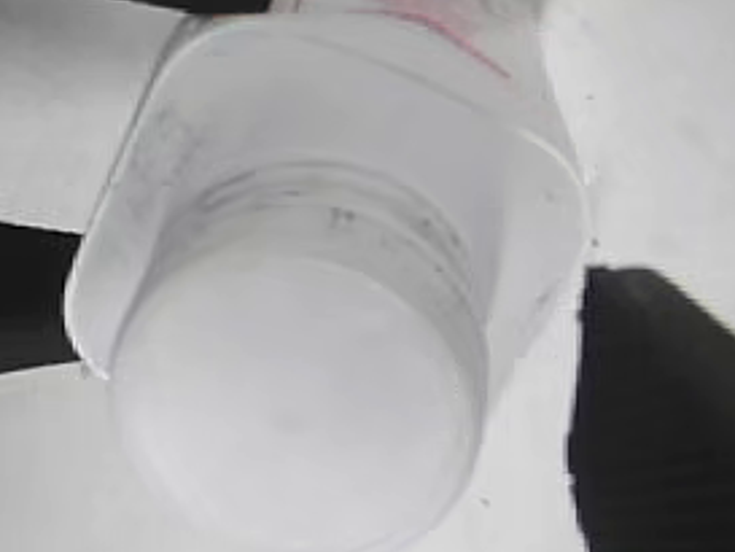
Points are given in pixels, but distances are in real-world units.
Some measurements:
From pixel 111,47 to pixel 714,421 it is 18.7 centimetres.
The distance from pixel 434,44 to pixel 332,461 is 5.5 centimetres.
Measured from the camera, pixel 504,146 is 15.6 centimetres away.
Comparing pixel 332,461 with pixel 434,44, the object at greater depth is pixel 434,44.
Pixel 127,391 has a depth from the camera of 13.8 centimetres.
